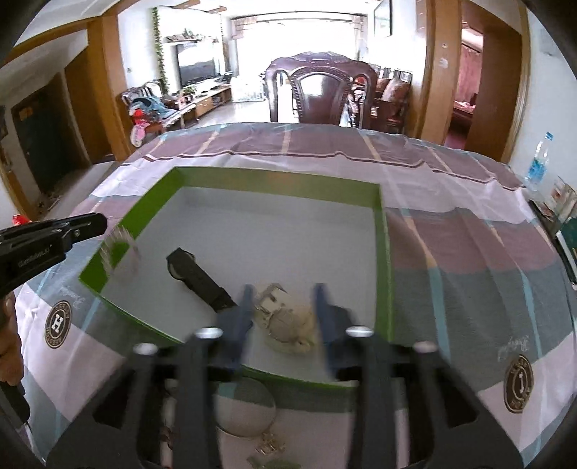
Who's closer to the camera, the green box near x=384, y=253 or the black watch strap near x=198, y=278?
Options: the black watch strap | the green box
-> the green box
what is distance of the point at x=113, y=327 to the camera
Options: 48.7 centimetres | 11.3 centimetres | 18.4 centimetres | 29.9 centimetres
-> 18.4 centimetres
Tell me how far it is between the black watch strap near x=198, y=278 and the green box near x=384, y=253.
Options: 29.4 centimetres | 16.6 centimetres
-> 16.6 centimetres
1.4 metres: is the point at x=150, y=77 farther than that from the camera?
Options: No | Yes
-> Yes
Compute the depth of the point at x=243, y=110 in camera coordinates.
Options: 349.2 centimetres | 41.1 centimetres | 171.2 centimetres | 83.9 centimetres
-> 349.2 centimetres
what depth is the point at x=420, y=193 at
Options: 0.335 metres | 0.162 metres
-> 0.335 metres
